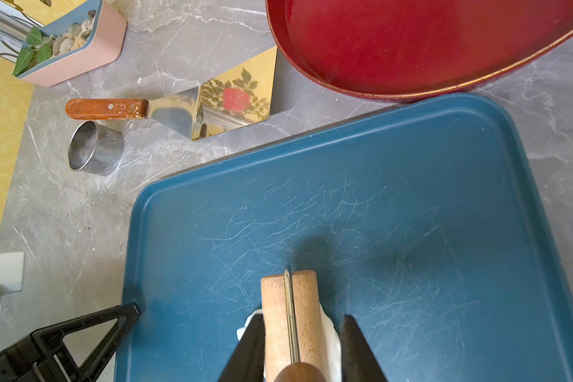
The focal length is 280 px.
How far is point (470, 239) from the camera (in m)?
0.18
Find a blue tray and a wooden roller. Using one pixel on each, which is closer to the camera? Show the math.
Blue tray: pixel (394, 200), depth ≈ 20.8 cm
Wooden roller: pixel (304, 278), depth ≈ 18.6 cm
Comparison: 18.6 < 20.8
Closer to the camera: wooden roller
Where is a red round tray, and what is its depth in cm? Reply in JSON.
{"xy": [408, 10], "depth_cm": 24.0}
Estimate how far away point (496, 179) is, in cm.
18.4
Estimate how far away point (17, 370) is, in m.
0.21
